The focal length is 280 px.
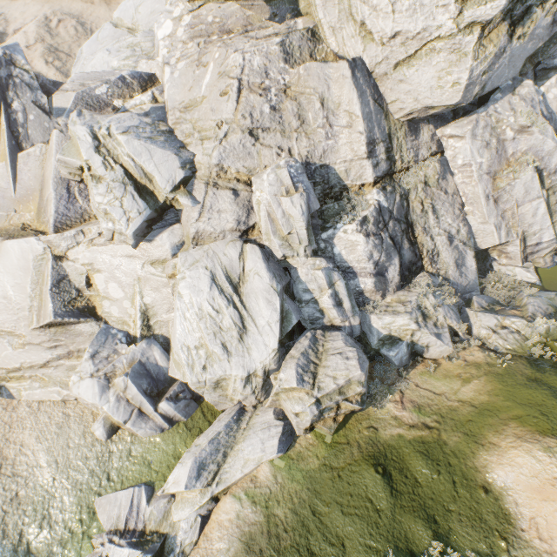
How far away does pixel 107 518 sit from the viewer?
9.76 metres

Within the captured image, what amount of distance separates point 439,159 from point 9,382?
2226 cm

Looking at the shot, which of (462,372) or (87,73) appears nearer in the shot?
(462,372)

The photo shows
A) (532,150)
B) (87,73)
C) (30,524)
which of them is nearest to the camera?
(30,524)

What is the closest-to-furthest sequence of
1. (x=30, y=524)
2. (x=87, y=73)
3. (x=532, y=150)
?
(x=30, y=524) → (x=532, y=150) → (x=87, y=73)

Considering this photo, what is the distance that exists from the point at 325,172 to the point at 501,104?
836 cm

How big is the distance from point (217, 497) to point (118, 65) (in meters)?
23.6

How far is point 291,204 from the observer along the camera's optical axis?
36.1 ft

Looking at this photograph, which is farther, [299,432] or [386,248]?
[386,248]

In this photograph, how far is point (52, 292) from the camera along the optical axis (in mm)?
12258

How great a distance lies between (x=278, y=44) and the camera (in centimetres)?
1248

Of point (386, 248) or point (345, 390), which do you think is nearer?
point (345, 390)

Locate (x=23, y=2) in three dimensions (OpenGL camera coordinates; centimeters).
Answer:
(-2863, 3097, -3122)

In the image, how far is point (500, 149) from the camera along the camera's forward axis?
42.1 feet

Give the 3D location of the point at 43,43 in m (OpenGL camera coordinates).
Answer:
(-20.26, 20.19, -23.97)

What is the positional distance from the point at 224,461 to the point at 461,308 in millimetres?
12229

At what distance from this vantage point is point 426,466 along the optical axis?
876 cm

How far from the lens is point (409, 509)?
815 centimetres

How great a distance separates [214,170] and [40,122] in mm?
8754

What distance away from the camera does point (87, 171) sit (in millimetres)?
11789

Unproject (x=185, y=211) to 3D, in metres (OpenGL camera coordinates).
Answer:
(-4.09, 2.98, -12.29)

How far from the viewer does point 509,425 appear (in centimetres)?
898

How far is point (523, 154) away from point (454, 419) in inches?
476
